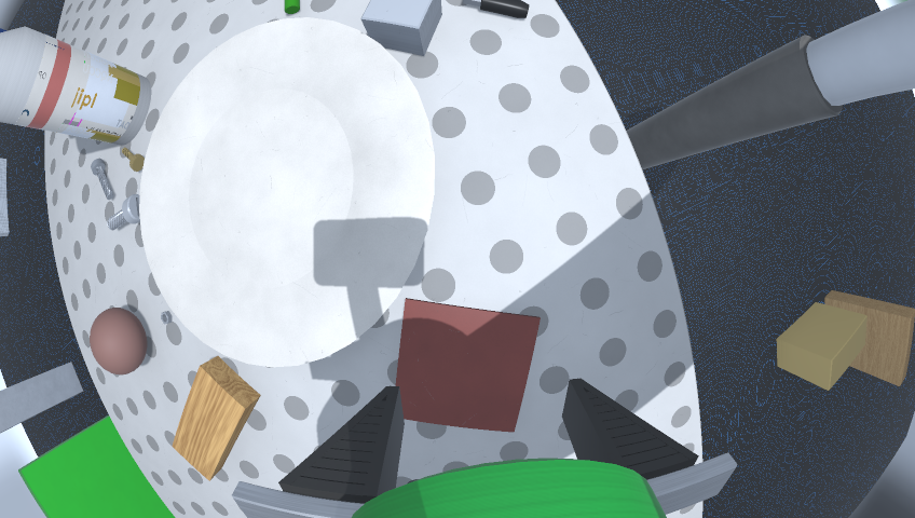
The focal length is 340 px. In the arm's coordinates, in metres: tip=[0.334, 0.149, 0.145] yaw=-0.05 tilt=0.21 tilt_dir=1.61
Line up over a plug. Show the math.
Plug: at (502, 7)
Spot straight below the gripper: (473, 325)
Offset right in the picture ≈ 0.022 m
Offset up in the picture ≈ 0.203 m
Picture right, in the arm's axes = (cos(yaw), sin(yaw)) = (cos(-0.05), sin(-0.05)) = (0.999, -0.050)
Picture up, in the arm's axes = (-sin(yaw), cos(yaw)) = (0.050, 0.999)
Move = offset right × picture right + offset up × picture up = 0.022 × (0.999, -0.050) + 0.203 × (0.050, 0.999) = (0.032, 0.202) m
Goal = tip + move = (0.334, 0.149) + (0.032, 0.202) = (0.366, 0.351) m
Distance to move = √(0.032² + 0.202²) = 0.205 m
Lined up already (within 0.02 m)? 0.205 ≥ 0.02, so no
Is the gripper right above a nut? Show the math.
Nut: at (166, 315)
Spot straight below the gripper: (473, 325)
Offset right in the picture ≈ -0.241 m
Offset up in the picture ≈ -0.001 m
Picture right, in the arm's axes = (cos(yaw), sin(yaw)) = (cos(-0.05), sin(-0.05)) = (0.999, -0.050)
Picture up, in the arm's axes = (-sin(yaw), cos(yaw)) = (0.050, 0.999)
Move = offset right × picture right + offset up × picture up = -0.241 × (0.999, -0.050) + (-0.001) × (0.050, 0.999) = (-0.241, 0.011) m
Goal = tip + move = (0.334, 0.149) + (-0.241, 0.011) = (0.093, 0.160) m
Distance to move = √((-0.241)² + 0.011²) = 0.241 m
Lined up (within 0.02 m)? 0.241 ≥ 0.02, so no
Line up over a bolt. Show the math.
Bolt: at (126, 213)
Spot straight below the gripper: (473, 325)
Offset right in the picture ≈ -0.266 m
Offset up in the picture ≈ 0.083 m
Picture right, in the arm's axes = (cos(yaw), sin(yaw)) = (cos(-0.05), sin(-0.05)) = (0.999, -0.050)
Picture up, in the arm's axes = (-sin(yaw), cos(yaw)) = (0.050, 0.999)
Move = offset right × picture right + offset up × picture up = -0.266 × (0.999, -0.050) + 0.083 × (0.050, 0.999) = (-0.262, 0.096) m
Goal = tip + move = (0.334, 0.149) + (-0.262, 0.096) = (0.072, 0.245) m
Distance to move = √((-0.262)² + 0.096²) = 0.279 m
Lined up already (within 0.02 m)? 0.279 ≥ 0.02, so no
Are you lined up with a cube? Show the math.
Cube: at (403, 24)
Spot straight below the gripper: (473, 325)
Offset right in the picture ≈ -0.037 m
Offset up in the picture ≈ 0.173 m
Picture right, in the arm's axes = (cos(yaw), sin(yaw)) = (cos(-0.05), sin(-0.05)) = (0.999, -0.050)
Picture up, in the arm's axes = (-sin(yaw), cos(yaw)) = (0.050, 0.999)
Move = offset right × picture right + offset up × picture up = -0.037 × (0.999, -0.050) + 0.173 × (0.050, 0.999) = (-0.028, 0.175) m
Goal = tip + move = (0.334, 0.149) + (-0.028, 0.175) = (0.306, 0.324) m
Distance to move = √((-0.028)² + 0.175²) = 0.177 m
Lined up (within 0.02 m)? 0.177 ≥ 0.02, so no
